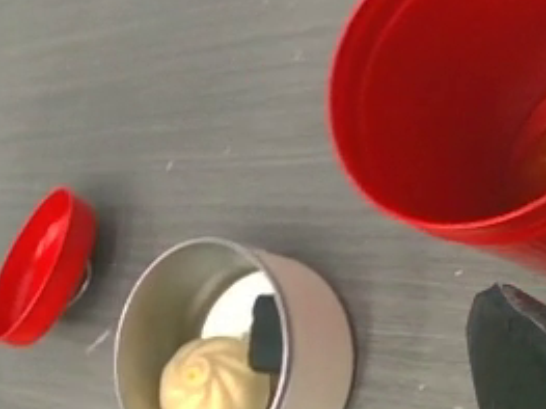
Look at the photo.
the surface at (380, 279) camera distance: 46.5 centimetres.
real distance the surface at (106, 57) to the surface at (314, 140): 20.6 centimetres.
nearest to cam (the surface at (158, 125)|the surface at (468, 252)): The surface at (468, 252).
